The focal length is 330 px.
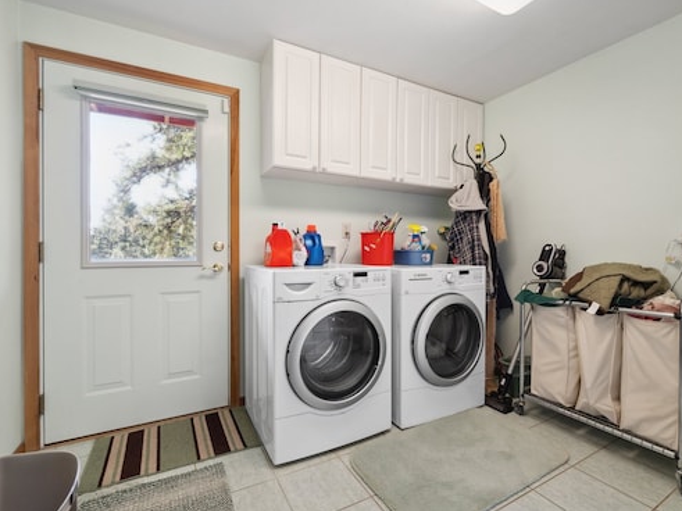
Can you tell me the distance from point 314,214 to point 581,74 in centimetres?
207

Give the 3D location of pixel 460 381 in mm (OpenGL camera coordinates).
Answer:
(769, -798, -2039)

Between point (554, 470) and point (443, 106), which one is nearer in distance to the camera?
point (554, 470)

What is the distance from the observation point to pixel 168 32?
2.05m

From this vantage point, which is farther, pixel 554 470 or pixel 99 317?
pixel 99 317

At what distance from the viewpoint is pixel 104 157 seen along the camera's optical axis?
1.99 metres

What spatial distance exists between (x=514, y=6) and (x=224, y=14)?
1.51 metres

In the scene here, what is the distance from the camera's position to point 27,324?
1806 mm

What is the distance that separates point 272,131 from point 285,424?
1.61 metres

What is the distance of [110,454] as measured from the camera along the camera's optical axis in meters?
1.76

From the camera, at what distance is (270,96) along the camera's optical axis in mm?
2086

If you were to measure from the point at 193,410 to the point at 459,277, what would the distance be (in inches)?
73.9

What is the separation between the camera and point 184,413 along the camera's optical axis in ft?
6.99

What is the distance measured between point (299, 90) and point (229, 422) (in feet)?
6.80

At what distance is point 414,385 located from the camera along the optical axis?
1915 millimetres

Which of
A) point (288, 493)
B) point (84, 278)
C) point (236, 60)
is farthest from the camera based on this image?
point (236, 60)

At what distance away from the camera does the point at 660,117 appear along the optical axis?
1.77m

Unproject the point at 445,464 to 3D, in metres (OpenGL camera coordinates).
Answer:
(0.51, -1.01, -1.56)

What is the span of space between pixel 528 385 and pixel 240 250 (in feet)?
7.08

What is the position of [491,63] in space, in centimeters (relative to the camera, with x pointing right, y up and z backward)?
(104, 131, -219)

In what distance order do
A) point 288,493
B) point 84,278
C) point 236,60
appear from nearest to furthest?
point 288,493, point 84,278, point 236,60

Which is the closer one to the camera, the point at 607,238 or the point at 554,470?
the point at 554,470

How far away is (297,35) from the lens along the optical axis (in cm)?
201
